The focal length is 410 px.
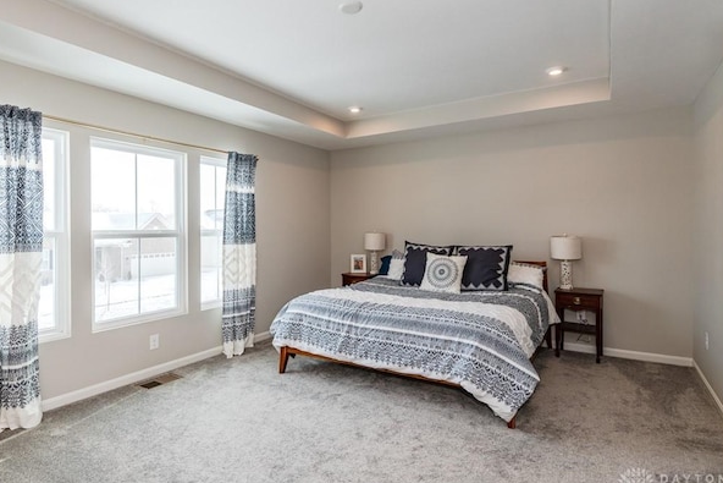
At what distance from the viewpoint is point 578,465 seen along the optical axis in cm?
218

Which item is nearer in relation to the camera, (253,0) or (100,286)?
(253,0)

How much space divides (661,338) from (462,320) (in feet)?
7.74

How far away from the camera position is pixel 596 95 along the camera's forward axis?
3605mm

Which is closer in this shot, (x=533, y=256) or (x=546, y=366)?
(x=546, y=366)

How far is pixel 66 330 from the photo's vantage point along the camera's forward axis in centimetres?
302

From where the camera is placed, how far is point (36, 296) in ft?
8.99

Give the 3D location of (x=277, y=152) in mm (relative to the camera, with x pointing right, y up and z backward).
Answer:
(-988, 1054, -4864)

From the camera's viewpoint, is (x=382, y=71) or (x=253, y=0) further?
(x=382, y=71)

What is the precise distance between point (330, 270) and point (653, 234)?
3770mm

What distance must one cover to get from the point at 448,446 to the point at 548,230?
2.76 m

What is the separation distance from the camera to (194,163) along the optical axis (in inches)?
156

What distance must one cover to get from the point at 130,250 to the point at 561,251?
3.93 metres

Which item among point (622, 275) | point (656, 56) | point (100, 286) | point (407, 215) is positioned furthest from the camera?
point (407, 215)

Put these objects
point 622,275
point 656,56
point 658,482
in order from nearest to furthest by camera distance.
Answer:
point 658,482 < point 656,56 < point 622,275

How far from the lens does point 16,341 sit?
2.63m

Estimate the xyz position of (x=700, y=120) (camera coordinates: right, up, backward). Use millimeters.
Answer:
(2761, 986, -3343)

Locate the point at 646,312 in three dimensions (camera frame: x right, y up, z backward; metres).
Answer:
(2.70, -0.67, -3.90)

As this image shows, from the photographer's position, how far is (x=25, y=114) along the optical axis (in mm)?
2683

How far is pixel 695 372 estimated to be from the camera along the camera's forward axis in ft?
11.5

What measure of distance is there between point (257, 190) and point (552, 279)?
3.33 metres

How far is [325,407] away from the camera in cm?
291

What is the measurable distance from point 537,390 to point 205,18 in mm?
3494
